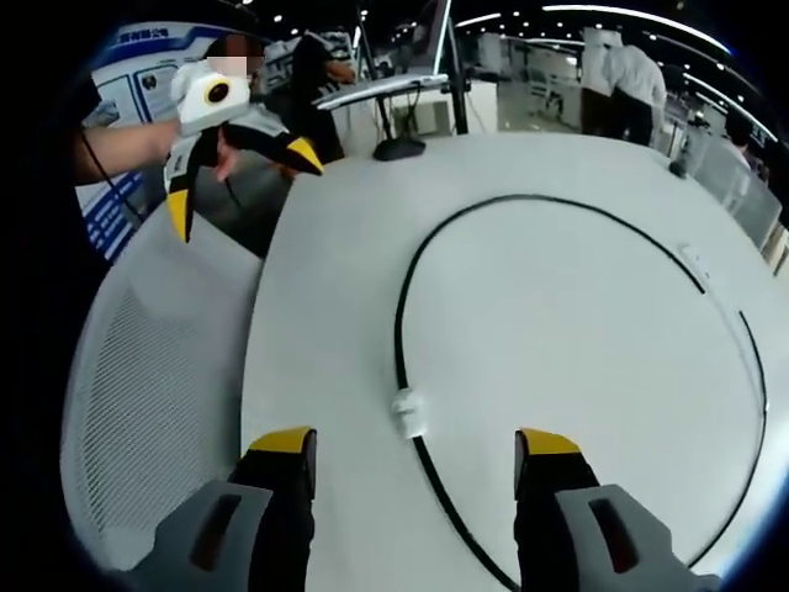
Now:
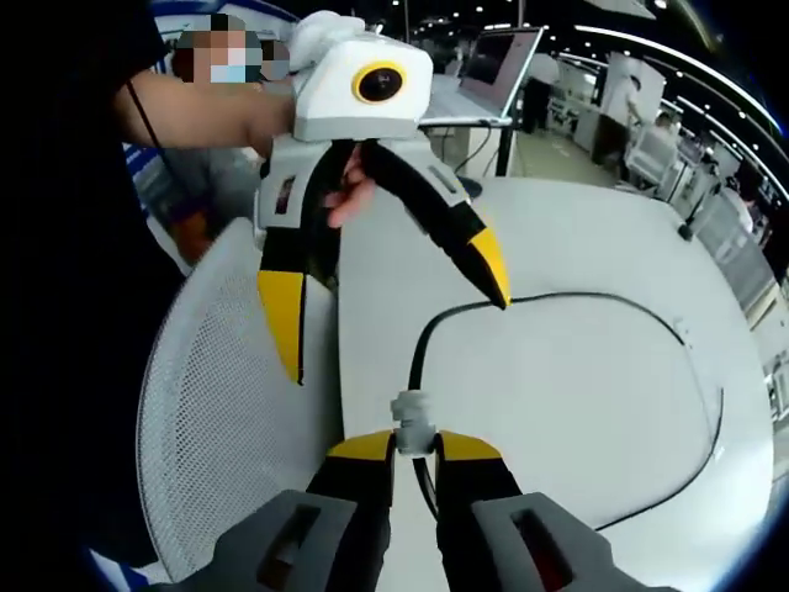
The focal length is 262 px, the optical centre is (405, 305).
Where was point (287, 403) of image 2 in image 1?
[197, 375]
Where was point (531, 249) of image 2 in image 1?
[479, 190]
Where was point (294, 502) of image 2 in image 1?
on the gripper
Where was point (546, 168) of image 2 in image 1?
hidden
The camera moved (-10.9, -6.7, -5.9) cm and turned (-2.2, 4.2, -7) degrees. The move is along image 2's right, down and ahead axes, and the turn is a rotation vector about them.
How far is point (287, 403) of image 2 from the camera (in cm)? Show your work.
In image 1: (197, 375)
Lens distortion: too large to triangulate
Depth: about 24.3 cm
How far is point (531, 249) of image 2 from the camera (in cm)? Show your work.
In image 1: (479, 190)
Lens distortion: too large to triangulate
Depth: about 38.7 cm
